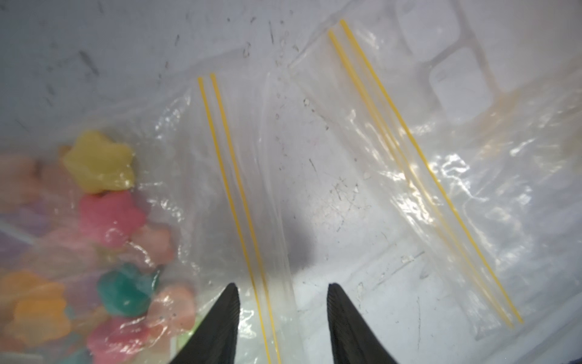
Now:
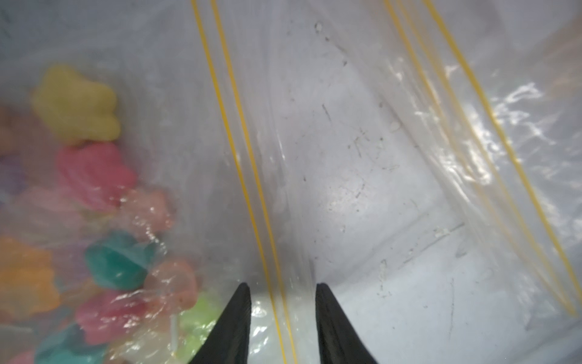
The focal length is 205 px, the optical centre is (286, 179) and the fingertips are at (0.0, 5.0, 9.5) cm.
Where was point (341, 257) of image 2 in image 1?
[324, 281]
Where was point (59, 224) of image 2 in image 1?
[77, 260]
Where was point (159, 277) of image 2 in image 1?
[162, 304]
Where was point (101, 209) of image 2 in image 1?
[114, 246]
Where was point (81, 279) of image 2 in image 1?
[92, 308]
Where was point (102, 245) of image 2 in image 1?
[113, 277]
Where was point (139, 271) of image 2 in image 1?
[144, 299]
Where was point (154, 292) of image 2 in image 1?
[157, 318]
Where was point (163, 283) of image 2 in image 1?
[165, 309]
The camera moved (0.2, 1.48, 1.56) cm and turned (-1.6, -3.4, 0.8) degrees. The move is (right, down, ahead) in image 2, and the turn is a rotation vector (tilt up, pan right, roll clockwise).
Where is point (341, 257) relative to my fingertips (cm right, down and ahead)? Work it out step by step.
In image 1: (324, 281)
Lens distortion: small, but non-square pixels can throw off triangulation
Estimated depth ≈ 10.0 cm
Right of the camera ≈ 2.7 cm
Down from the camera ≈ 3.6 cm
From the fingertips = (right, down, depth) - fingertips = (2.7, 3.6, 10.0) - (0.0, 5.0, 9.5) = (2.7, -1.4, 0.5) cm
Would closing now pinch that exact spot? maybe
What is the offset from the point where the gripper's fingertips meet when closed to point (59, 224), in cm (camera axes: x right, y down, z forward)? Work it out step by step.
In image 1: (77, 260)
Lens distortion: small
Without the rotation = (77, 260) rotated by (1.6, 3.4, -0.8) degrees = (103, 252)
Disparity in x = 103 - 59 = 44 px
Pixels from centre = 103 - 286 = -183 px
Depth = (focal length * move right - pixels from centre * move ahead) / disparity = (205 * 0.2 - (-183) * 1.56) / 44 = (41 - (-285.48)) / 44 = 326.48 / 44 = 7.4 cm
Right of the camera = (x - centre x) * depth / focal length = (59 - 286) * 7.4 / 205 = -8.2 cm
Down from the camera = (y - centre y) * depth / focal length = (224 - 179) * 7.4 / 205 = 1.6 cm
From the fingertips = (right, down, depth) - fingertips = (-8.2, 1.6, 7.4) - (0.0, 5.0, 9.5) = (-8.2, -3.4, -2.1) cm
Would closing now pinch that exact spot? no
